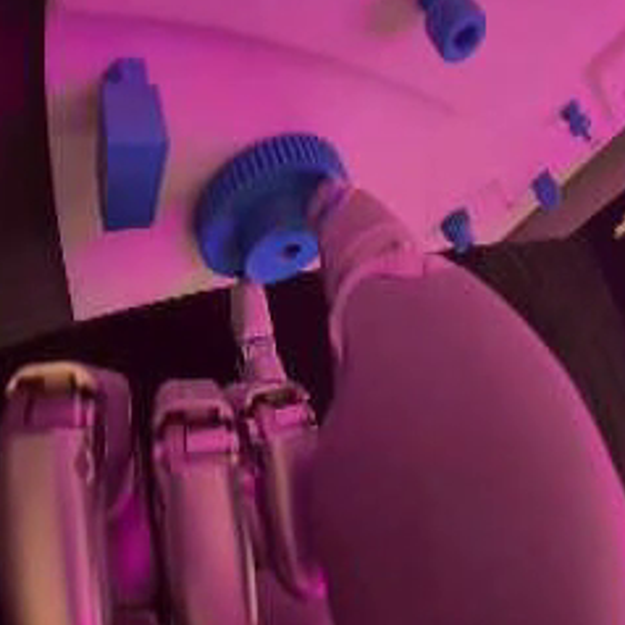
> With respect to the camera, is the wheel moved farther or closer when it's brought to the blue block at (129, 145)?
closer
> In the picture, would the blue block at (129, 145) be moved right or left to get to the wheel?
right
